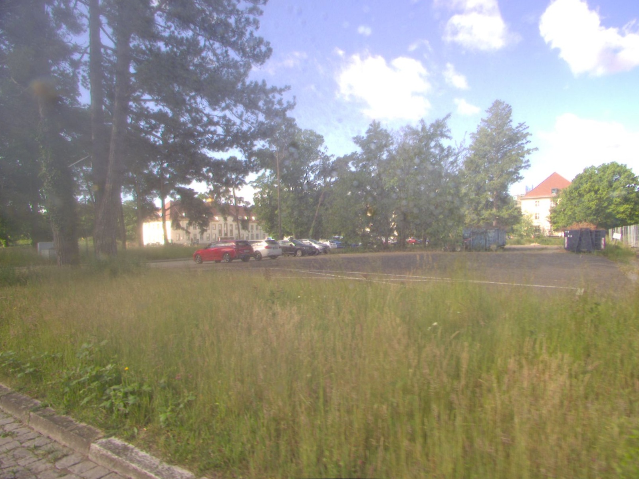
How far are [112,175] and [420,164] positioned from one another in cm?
2103

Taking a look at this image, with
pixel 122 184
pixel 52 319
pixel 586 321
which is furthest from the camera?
pixel 122 184

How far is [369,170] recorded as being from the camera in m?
30.8

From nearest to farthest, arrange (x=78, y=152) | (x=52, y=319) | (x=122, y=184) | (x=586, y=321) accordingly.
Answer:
(x=586, y=321) < (x=52, y=319) < (x=122, y=184) < (x=78, y=152)

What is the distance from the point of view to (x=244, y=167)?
19.7 metres

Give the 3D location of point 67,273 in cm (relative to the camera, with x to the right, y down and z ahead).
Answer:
(-793, 104, 1277)

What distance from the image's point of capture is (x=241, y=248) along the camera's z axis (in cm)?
2487

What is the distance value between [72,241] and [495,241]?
26798 mm

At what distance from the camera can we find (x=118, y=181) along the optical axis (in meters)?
15.5

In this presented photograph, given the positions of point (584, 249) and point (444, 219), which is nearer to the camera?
point (584, 249)

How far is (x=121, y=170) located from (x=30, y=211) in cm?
3159

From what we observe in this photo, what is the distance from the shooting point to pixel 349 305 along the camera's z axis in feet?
17.7

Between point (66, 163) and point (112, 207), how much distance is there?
7.44 ft

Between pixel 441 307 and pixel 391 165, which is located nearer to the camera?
pixel 441 307

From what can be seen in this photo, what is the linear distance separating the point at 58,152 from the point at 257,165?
27.2 ft

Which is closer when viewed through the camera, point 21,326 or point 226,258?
point 21,326

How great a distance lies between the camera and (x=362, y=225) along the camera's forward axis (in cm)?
3710

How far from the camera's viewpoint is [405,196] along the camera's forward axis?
30.0m

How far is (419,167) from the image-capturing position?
33.5 metres

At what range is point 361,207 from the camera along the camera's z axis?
29171 millimetres

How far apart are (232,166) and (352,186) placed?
1273 centimetres

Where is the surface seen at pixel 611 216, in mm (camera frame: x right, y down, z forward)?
(54856, -4073, 71115)

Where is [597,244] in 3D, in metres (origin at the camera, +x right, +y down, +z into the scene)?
(18.86, 0.34, 25.66)
